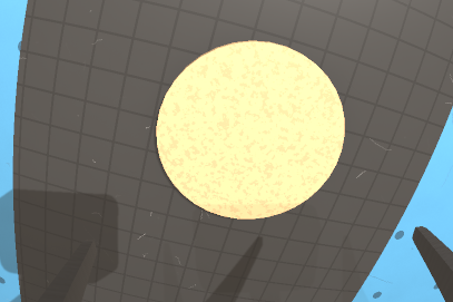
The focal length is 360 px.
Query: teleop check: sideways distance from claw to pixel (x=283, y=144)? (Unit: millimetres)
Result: right by 19 millimetres
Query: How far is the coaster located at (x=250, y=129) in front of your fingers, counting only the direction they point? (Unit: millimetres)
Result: 78 millimetres
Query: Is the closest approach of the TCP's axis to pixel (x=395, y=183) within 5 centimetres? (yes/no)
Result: no
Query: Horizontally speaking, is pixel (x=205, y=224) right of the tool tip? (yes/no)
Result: no
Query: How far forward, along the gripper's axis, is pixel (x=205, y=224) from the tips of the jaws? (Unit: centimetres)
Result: 7.9 centimetres
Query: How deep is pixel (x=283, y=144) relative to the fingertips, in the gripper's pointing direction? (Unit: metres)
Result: 0.078 metres
